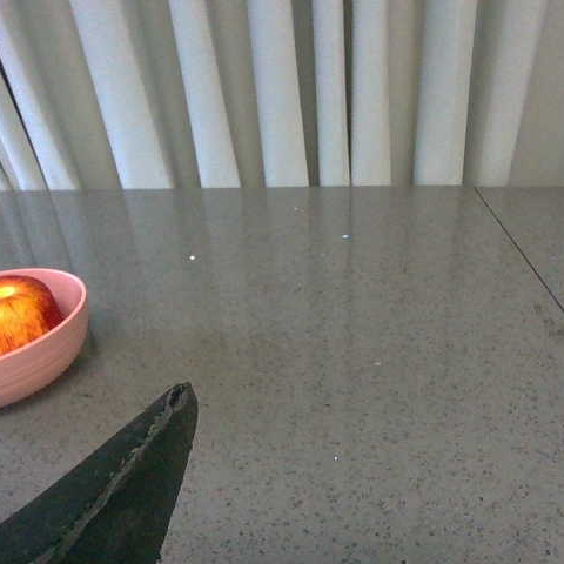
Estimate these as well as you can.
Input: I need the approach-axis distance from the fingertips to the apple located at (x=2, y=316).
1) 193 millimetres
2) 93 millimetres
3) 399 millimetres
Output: 1
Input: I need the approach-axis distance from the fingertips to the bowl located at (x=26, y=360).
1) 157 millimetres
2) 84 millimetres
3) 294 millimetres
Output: 1
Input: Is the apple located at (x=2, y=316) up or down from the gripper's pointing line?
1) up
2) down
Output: 2
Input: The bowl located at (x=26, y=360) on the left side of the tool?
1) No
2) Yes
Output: 2
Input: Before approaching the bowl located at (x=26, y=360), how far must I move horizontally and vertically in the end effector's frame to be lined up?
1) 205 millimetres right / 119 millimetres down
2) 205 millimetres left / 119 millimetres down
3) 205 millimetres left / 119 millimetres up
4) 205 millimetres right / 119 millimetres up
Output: 2
